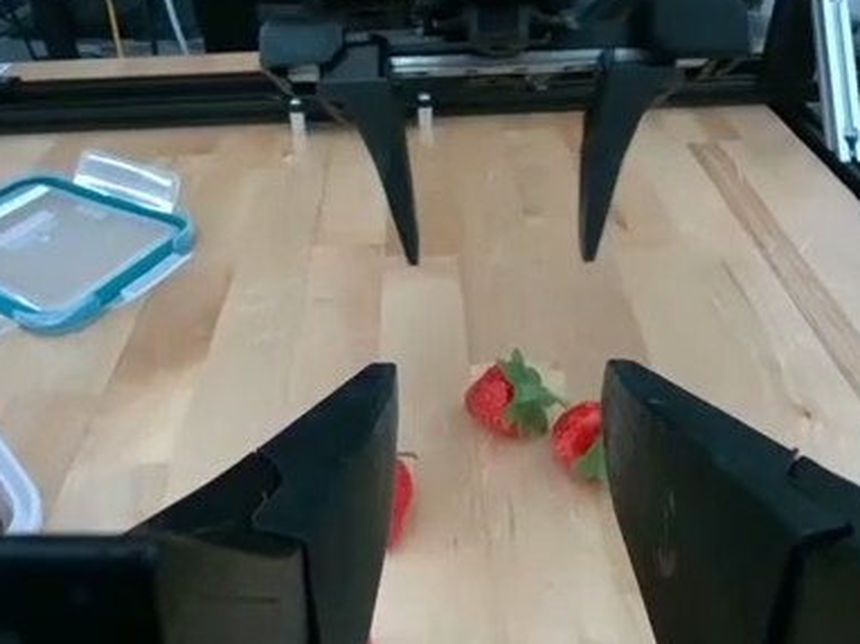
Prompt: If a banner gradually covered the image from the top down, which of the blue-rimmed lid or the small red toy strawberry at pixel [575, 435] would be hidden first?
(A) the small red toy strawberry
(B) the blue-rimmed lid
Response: (B)

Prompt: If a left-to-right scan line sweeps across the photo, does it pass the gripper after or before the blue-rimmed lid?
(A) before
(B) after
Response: (B)

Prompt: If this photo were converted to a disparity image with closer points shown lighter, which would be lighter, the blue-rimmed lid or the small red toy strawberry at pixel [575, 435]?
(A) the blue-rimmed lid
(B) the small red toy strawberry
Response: (B)

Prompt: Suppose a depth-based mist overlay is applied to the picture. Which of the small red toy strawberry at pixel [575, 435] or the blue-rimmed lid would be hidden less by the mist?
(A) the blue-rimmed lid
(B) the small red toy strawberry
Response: (B)

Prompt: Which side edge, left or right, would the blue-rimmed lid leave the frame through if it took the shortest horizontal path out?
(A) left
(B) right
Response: (A)

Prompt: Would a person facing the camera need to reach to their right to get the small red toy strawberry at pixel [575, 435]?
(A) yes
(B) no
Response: (B)

